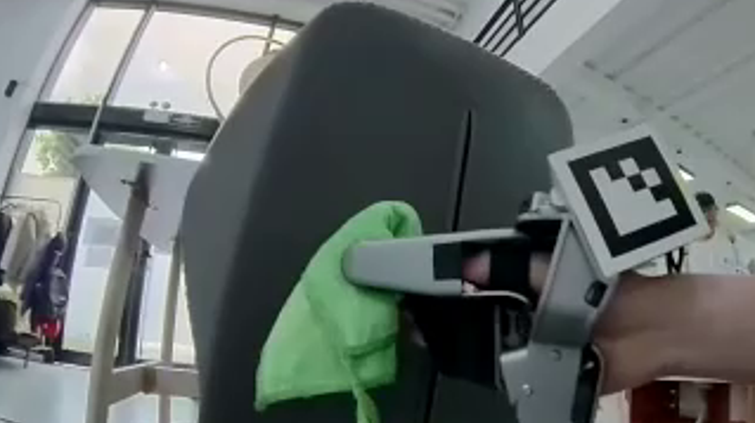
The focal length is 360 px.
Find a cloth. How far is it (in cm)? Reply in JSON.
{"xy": [337, 324], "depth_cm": 19.6}
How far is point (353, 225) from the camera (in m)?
0.229
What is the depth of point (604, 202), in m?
0.150
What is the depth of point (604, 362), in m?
0.168
